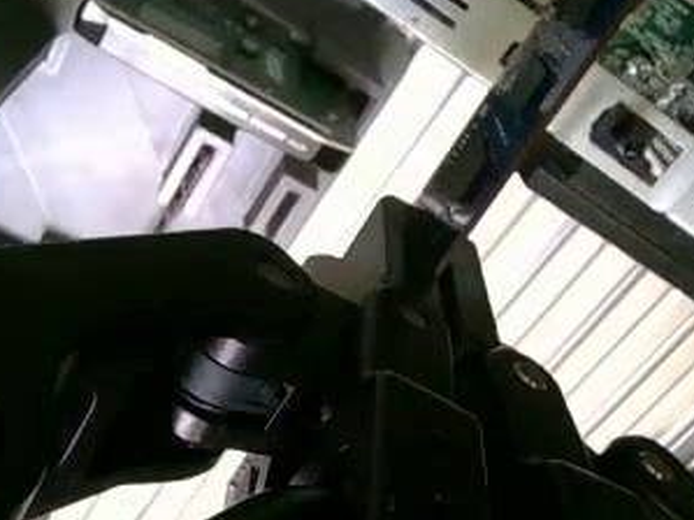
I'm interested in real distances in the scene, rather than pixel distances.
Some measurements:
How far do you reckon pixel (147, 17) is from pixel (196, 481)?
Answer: around 10.0 inches
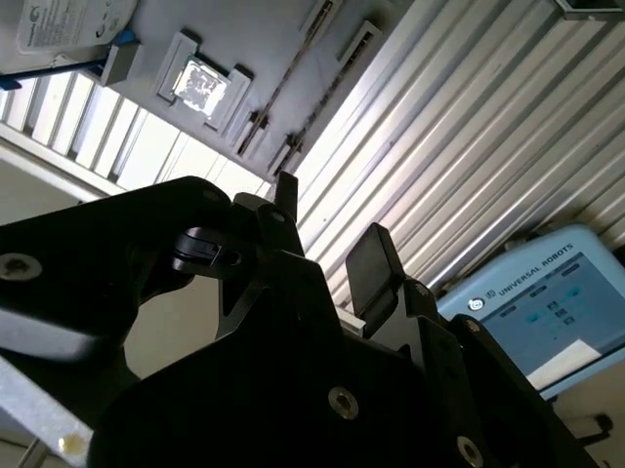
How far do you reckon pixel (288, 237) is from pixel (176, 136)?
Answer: around 10.8 inches
